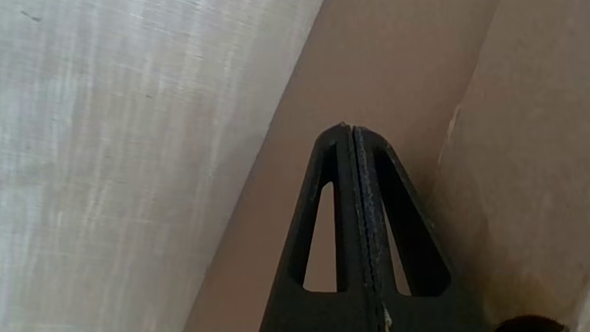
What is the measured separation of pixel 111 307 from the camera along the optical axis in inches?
8.59

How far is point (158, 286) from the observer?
0.723ft

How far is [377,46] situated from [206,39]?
0.059m

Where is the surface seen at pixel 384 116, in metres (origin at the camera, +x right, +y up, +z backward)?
(0.025, 0.014, -0.143)

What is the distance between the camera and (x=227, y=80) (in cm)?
18.3

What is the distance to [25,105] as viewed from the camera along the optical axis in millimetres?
167

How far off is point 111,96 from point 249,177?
0.205 feet

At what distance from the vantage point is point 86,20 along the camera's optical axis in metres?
0.159

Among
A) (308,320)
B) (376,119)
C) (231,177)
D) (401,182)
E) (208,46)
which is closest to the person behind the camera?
(308,320)

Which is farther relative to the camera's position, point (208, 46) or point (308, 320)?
point (208, 46)

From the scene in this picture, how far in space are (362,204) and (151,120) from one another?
107 mm

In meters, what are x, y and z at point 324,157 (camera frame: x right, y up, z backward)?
(0.007, 0.002, -0.117)

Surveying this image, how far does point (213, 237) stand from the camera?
8.52 inches

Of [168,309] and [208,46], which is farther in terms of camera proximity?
[168,309]

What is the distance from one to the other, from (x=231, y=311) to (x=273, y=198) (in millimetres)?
50

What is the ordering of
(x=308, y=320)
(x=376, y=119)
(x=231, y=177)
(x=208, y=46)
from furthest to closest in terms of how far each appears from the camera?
(x=231, y=177)
(x=208, y=46)
(x=376, y=119)
(x=308, y=320)

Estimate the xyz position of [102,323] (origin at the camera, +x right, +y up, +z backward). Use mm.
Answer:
(-85, -69, -222)

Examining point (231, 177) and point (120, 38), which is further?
point (231, 177)

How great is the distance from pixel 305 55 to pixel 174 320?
0.135m

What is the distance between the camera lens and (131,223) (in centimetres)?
20.1

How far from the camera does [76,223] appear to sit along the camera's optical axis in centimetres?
19.4

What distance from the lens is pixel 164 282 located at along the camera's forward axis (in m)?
0.220

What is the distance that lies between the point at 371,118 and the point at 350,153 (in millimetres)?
38
